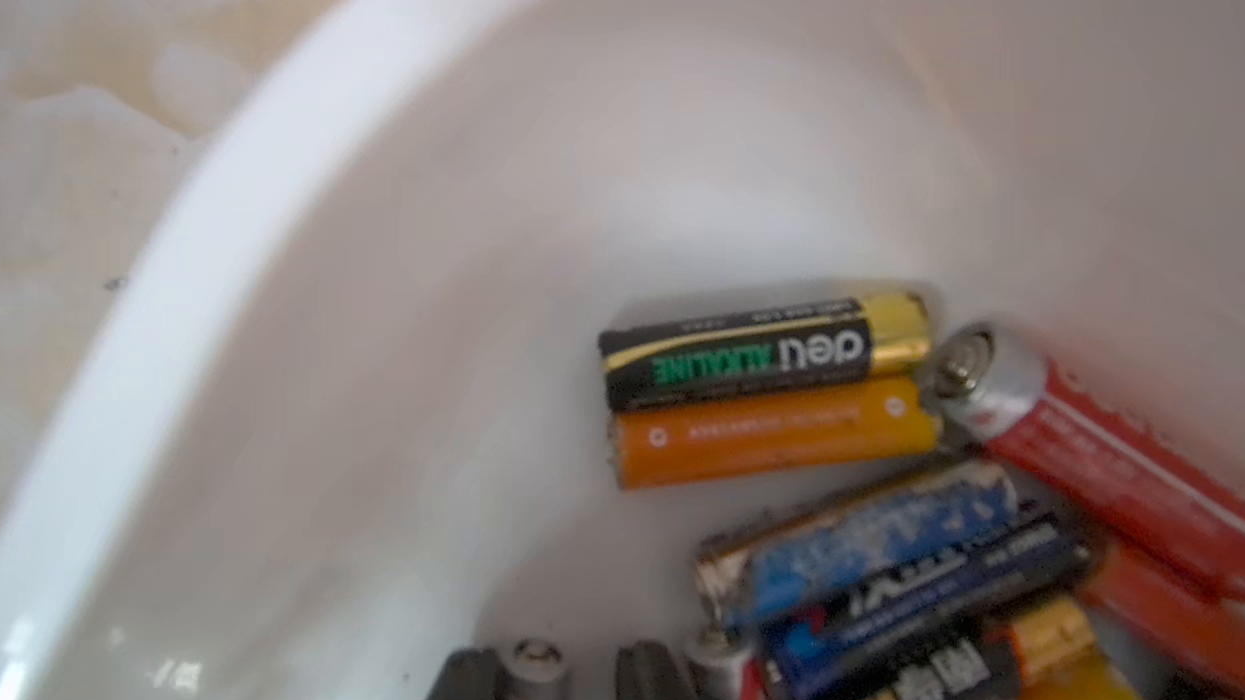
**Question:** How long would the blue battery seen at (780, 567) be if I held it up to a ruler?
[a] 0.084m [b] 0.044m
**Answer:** b

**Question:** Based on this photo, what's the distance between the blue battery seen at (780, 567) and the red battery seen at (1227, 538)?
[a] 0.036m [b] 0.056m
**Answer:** b

